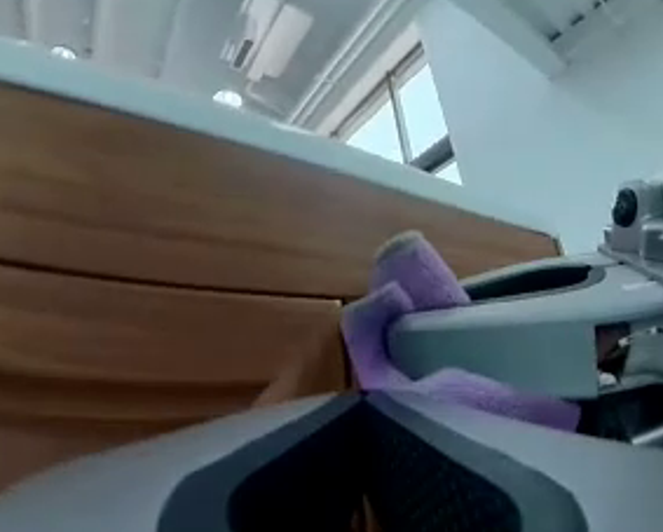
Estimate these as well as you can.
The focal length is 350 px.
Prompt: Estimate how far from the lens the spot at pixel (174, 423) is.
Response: Around 12.3cm.

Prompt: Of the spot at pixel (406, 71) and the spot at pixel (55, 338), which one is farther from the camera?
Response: The spot at pixel (406, 71).

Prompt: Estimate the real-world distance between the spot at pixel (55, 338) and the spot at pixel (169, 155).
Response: Around 8.9cm.

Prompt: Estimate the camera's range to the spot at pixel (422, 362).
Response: Around 13.0cm.

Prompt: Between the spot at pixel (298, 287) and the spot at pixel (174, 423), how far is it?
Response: Around 7.7cm.

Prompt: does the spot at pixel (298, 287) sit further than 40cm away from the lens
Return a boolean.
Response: False

